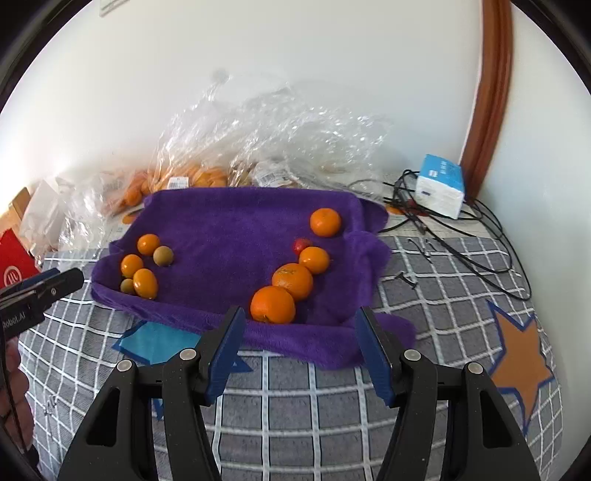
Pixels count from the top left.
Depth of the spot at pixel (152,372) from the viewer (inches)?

2.5 in

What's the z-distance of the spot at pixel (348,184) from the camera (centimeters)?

37.0 cm

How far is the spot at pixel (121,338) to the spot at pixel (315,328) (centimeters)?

22.8 cm

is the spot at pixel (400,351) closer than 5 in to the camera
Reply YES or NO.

YES

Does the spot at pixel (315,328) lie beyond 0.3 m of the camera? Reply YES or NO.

NO

